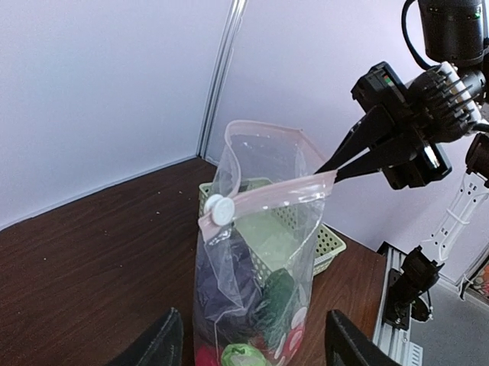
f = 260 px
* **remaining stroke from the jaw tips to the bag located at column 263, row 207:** 2.7 inches
